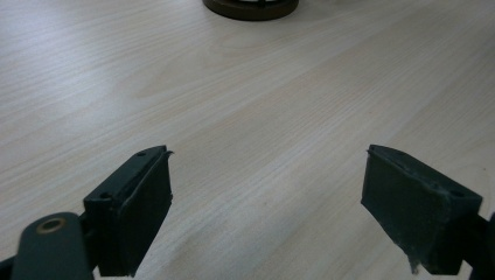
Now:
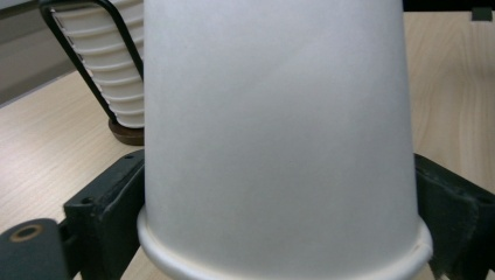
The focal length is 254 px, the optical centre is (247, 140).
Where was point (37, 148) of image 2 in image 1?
out of view
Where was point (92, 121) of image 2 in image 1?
out of view
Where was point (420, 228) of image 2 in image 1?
out of view
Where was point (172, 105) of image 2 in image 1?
out of view
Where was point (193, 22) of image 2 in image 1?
out of view
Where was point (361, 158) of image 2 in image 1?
out of view
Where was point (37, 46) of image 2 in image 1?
out of view
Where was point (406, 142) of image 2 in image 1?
out of view
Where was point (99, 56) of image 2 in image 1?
out of view
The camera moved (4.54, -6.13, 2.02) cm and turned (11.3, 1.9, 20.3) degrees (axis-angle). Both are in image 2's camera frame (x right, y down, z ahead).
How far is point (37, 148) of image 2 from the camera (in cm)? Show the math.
Same point in image 1: out of view, so can't triangulate
Estimated depth ≈ 27.9 cm
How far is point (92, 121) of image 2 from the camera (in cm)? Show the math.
Same point in image 1: out of view, so can't triangulate
Estimated depth ≈ 30.2 cm
